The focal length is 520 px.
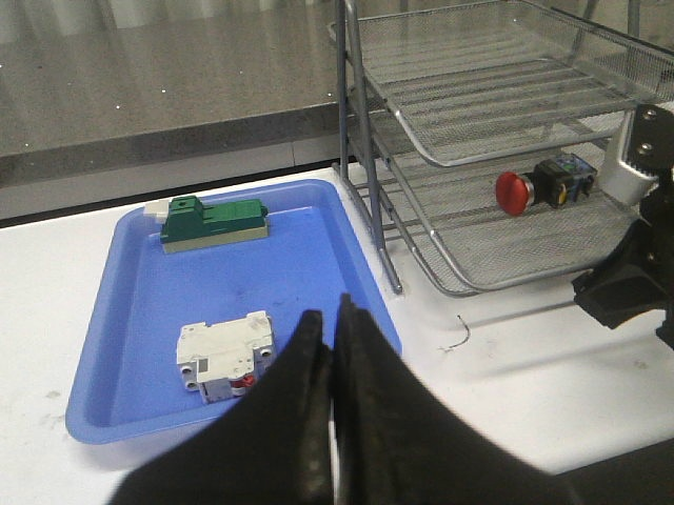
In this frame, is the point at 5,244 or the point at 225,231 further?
the point at 5,244

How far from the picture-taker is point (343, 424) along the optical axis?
96 millimetres

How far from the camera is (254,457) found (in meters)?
0.06

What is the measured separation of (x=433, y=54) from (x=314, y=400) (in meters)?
0.61

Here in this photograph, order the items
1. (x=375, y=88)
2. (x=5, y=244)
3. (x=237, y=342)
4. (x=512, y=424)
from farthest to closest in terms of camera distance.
(x=5, y=244) → (x=375, y=88) → (x=237, y=342) → (x=512, y=424)

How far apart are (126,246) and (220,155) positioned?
188 millimetres

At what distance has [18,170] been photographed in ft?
2.13

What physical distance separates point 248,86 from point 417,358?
19.85 inches

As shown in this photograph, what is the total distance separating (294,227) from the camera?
618 millimetres

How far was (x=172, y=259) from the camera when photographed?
0.58m

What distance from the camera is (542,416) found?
15.25 inches

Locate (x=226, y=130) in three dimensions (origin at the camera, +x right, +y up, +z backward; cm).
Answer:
(-14.6, 13.0, -68.2)

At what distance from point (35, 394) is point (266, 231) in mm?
274

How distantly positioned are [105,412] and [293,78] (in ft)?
1.80

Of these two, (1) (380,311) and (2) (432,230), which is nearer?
(2) (432,230)

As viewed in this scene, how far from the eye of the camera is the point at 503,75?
55.6 cm

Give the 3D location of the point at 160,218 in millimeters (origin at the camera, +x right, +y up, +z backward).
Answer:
(-197, 12, -575)

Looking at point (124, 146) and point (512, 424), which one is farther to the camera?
point (124, 146)

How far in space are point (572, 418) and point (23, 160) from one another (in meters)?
0.66

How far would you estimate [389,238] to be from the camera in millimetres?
588

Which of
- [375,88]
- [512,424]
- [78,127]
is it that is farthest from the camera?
[78,127]

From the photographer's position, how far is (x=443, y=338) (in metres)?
0.46

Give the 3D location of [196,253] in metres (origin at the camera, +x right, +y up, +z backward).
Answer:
(-0.162, -0.027, -0.592)
